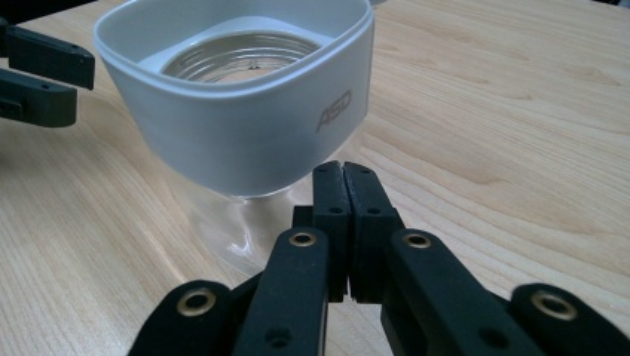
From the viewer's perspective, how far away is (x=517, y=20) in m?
0.327

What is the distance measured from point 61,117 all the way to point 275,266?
0.177 metres

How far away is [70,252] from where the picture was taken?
15.9 cm

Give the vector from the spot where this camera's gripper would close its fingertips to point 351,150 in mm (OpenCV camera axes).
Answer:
(17, -21, 94)

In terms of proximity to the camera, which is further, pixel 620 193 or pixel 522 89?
pixel 522 89

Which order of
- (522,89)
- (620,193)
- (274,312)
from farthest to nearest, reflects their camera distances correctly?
(522,89) → (620,193) → (274,312)

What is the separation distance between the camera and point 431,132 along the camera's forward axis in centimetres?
21.3

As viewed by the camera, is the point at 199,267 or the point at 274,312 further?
the point at 199,267

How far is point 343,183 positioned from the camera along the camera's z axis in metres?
0.097

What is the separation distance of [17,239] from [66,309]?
0.187 feet

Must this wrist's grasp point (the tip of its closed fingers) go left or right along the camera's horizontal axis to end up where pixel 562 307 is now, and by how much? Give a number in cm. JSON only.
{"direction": "right", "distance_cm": 3.4}

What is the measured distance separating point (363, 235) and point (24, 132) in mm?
263

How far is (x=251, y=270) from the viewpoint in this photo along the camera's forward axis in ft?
0.491

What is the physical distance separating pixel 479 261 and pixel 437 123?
10.3 cm

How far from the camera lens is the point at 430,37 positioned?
0.994ft

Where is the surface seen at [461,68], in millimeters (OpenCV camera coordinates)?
(125, -91, 266)

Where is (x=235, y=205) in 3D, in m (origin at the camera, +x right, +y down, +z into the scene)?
(-0.042, 0.015, 0.176)

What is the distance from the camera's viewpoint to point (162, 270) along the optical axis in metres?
0.152

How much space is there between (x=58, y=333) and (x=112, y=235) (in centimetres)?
4.8

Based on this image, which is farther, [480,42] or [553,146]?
[480,42]

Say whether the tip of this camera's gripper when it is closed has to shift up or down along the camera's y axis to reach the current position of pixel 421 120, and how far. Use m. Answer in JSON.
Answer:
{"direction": "up", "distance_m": 0.043}

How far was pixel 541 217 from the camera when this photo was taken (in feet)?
0.549

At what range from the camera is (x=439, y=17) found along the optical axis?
33.4 centimetres

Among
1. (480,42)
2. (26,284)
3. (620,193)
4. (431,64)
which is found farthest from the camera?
(480,42)

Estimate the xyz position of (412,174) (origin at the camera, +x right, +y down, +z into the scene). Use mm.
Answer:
(60, -2, 189)

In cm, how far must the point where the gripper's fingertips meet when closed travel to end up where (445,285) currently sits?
5.8

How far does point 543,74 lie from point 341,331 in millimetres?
262
